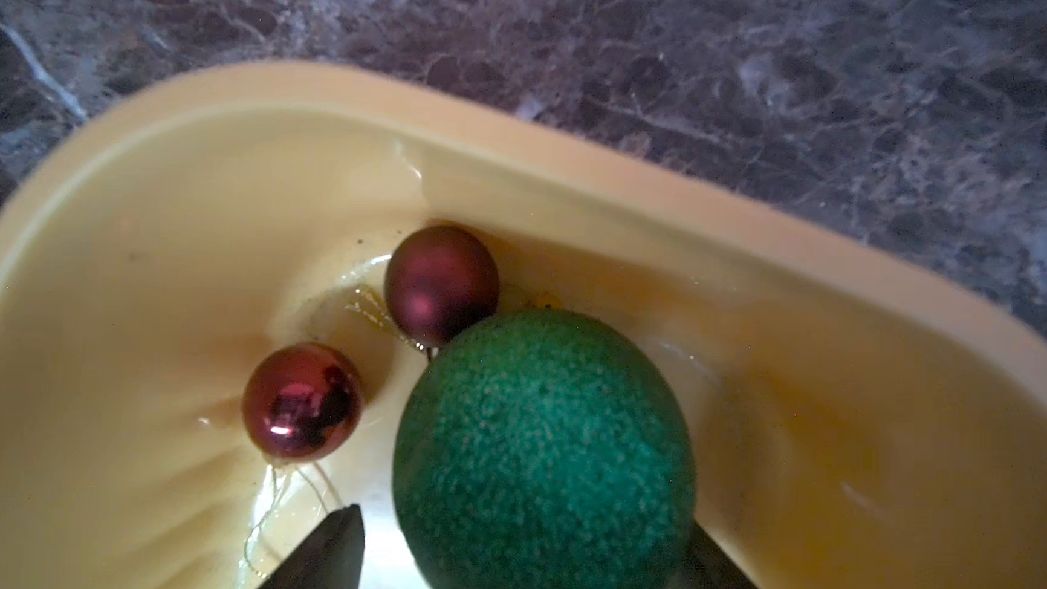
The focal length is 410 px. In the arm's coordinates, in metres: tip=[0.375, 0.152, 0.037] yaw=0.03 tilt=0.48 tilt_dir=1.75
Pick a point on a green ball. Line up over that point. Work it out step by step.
Green ball: at (546, 467)
Where the gripper would land: (504, 532)
Error right in the picture ≈ 0.009 m
Error up in the picture ≈ 0.025 m
Picture right, in the arm's axes = (cos(yaw), sin(yaw)) = (cos(0.03), sin(0.03)) = (1.000, 0.030)
Picture up, in the arm's axes = (-sin(yaw), cos(yaw)) = (-0.030, 1.000)
Move = error right × picture right + error up × picture up = 0.009 × (1.000, 0.030) + 0.025 × (-0.030, 1.000) = (0.008, 0.025) m
Goal = tip + move = (0.375, 0.152) + (0.008, 0.025) = (0.383, 0.177) m
Length of the move = √(0.008² + 0.025²) = 0.026 m
Lined up before moving (within 0.02 m)? 0.026 ≥ 0.02, so no
